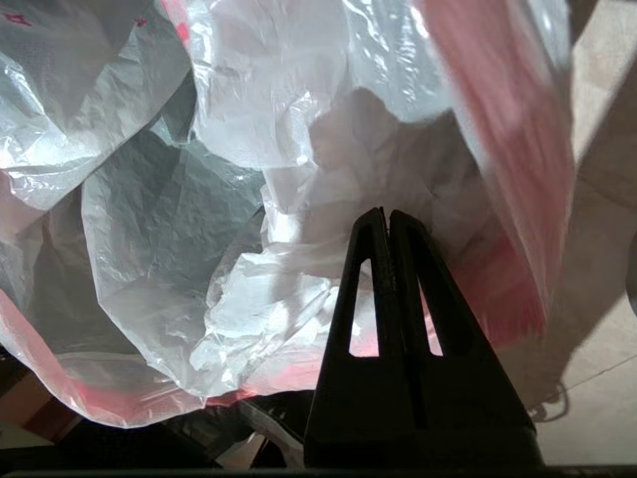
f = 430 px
Which lies at a shorter distance from the camera: the spot at <609, 208> or the spot at <622, 457>? Reply in plain English. Between the spot at <622, 457> and the spot at <609, 208>, the nearer to the camera turns out to be the spot at <609, 208>.
Give me the range from the camera to the spot at <599, 140>. Reply in plain English. Along the camera's viewing axis, the spot at <599, 140> is 13.2 inches out.
How far into the scene is the spot at <599, 26>, counting from the camera? Reply in plain English. The image puts the spot at <599, 26> at a depth of 11.2 inches.
Check whether the spot at <612, 172> lies at a greater depth than the spot at <594, 323>. Yes or no? No
If I'm looking through this camera, how far away is the spot at <550, 429>? Reply in plain English. The spot at <550, 429> has a depth from the camera of 25.4 inches.
Let me check the distance from the spot at <594, 323> to the spot at <609, 208>. Reply in plain English. The spot at <609, 208> lies at a distance from the spot at <594, 323> of about 6.5 inches.
